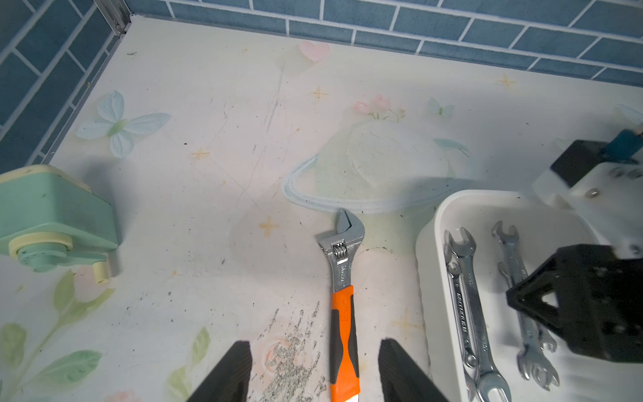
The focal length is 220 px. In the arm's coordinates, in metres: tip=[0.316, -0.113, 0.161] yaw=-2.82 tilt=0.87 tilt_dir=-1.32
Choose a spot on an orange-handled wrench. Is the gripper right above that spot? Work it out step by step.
Orange-handled wrench: at (340, 246)
Spot straight below the gripper: (301, 325)
Gap right in the picture ≈ 0.041 m
Gap up in the picture ≈ 0.077 m
Picture right, in the arm's axes = (cos(yaw), sin(yaw)) = (cos(-2.82), sin(-2.82)) = (-0.949, -0.316)
Picture up, in the arm's axes = (-sin(yaw), cos(yaw)) = (0.316, -0.949)
Move = gap right × picture right + gap up × picture up = 0.041 × (-0.949, -0.316) + 0.077 × (0.316, -0.949) = (-0.015, -0.086) m
New position = tip + move = (0.316, -0.113) + (-0.015, -0.086) = (0.301, -0.199) m
Distance to move = √((-0.015)² + (-0.086)²) = 0.087 m
Lined up (within 0.02 m)? 0.087 ≥ 0.02, so no
